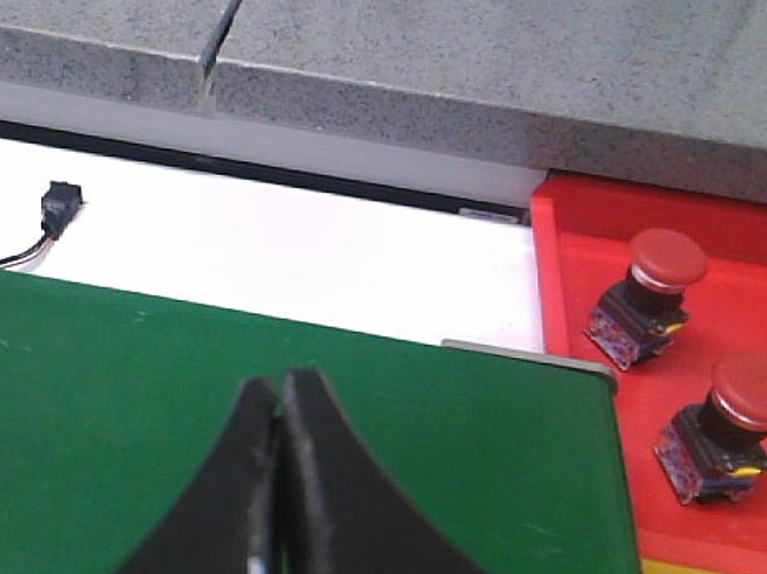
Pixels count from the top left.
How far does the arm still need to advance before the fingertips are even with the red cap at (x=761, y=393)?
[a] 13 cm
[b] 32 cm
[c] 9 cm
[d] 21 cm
d

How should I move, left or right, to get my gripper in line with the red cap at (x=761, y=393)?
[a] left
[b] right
b

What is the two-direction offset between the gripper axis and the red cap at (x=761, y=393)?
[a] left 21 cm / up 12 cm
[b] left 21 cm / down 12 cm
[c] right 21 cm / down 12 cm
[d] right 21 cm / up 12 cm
c

